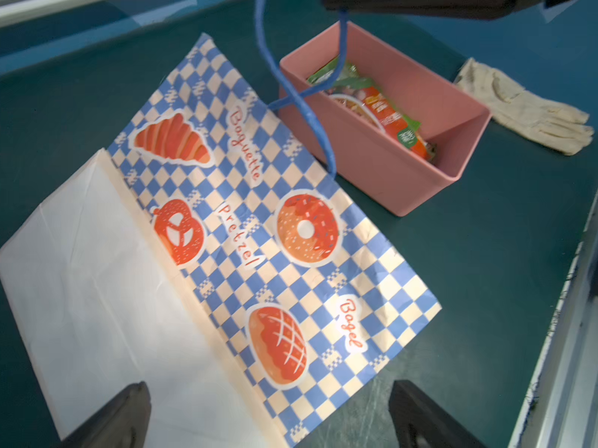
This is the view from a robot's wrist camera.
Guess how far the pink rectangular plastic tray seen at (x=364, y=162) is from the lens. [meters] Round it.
around 0.31 m
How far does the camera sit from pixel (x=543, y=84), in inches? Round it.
around 22 in
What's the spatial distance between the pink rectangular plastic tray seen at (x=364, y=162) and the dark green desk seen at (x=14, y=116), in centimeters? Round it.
around 42 cm
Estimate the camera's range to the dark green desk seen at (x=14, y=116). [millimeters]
around 265 mm
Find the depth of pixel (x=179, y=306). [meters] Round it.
around 0.17 m
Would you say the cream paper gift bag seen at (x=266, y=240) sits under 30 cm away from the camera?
yes
